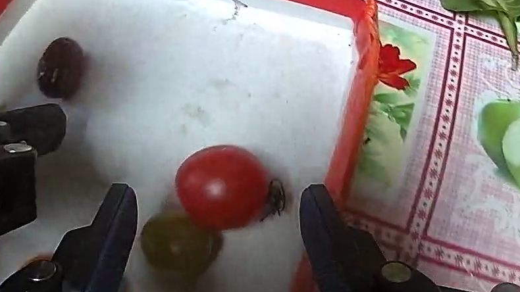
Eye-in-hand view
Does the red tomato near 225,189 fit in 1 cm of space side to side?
no
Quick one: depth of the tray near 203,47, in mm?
197 mm
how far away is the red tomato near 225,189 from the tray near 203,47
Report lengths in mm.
86 mm
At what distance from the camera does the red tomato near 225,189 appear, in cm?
13.0 cm
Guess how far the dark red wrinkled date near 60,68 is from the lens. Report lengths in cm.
18.1 cm
